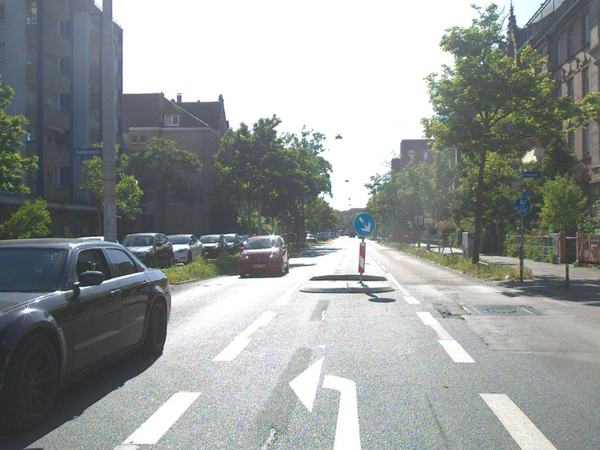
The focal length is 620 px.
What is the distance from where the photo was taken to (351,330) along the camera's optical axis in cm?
948

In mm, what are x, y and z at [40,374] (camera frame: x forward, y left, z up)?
(5187, 2108, -1163)

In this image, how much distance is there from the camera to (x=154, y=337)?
8028 millimetres

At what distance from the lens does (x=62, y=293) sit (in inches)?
231

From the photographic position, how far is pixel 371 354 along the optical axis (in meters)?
7.56

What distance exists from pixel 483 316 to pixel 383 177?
197 ft

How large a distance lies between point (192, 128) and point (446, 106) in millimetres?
49971

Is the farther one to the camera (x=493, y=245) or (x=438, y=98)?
(x=493, y=245)

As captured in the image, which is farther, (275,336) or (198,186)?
(198,186)

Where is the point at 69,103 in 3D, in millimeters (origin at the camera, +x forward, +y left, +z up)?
(50563, 18350, 9237)

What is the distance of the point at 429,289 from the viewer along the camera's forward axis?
54.4 ft

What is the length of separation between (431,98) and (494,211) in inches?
831

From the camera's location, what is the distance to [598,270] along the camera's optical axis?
2228 centimetres

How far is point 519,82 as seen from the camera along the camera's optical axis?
25.6 metres

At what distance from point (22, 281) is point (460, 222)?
51993 millimetres

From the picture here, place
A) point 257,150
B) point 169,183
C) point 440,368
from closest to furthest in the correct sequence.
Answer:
point 440,368
point 257,150
point 169,183

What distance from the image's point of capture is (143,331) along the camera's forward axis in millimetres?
7328

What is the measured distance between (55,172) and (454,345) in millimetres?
47905

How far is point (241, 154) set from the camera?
37523mm

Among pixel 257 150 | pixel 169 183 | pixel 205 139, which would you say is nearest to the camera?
pixel 257 150

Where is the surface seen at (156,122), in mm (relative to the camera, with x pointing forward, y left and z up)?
(74474, 16980, 11471)

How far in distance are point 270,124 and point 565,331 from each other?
104 ft
